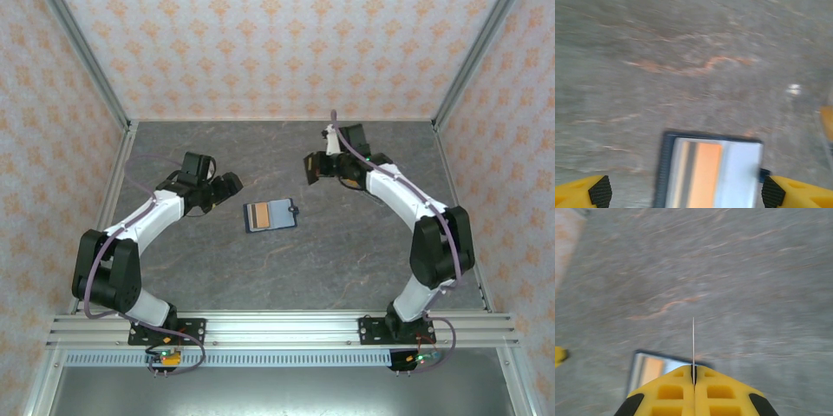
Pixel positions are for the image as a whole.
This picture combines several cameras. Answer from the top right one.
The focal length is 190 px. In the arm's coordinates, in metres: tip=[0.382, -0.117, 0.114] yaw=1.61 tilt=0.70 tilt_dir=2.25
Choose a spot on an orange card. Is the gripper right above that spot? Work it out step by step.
Orange card: pixel (698, 179)
Spot straight below the gripper: (626, 146)
Gap right in the picture ≈ 0.075 m
Gap up in the picture ≈ -0.046 m
Picture right, in the arm's axes = (cos(yaw), sin(yaw)) = (cos(1.61), sin(1.61)) = (-0.039, 0.999)
Picture up, in the arm's axes = (-sin(yaw), cos(yaw)) = (-0.999, -0.039)
Move = gap right × picture right + gap up × picture up = 0.075 × (-0.039, 0.999) + (-0.046) × (-0.999, -0.039) = (0.043, 0.077) m
New position = tip + move = (0.382, -0.117) + (0.043, 0.077) = (0.425, -0.040) m
Length of the move = √(0.043² + 0.077²) = 0.088 m
Lined up (within 0.02 m)? 0.088 ≥ 0.02, so no
